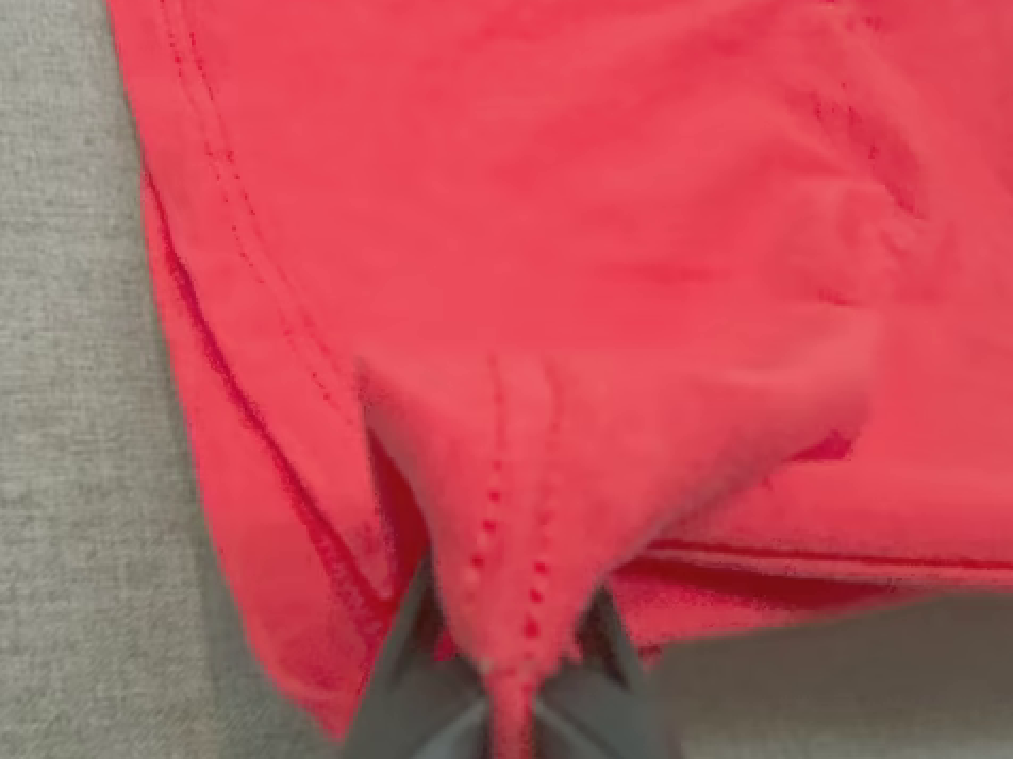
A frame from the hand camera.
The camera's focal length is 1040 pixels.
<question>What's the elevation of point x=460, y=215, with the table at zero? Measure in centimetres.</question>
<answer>Point x=460, y=215 is 0.0 centimeters above the table.</answer>
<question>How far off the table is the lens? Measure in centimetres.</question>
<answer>The lens's height over the table is 16.2 centimeters.</answer>
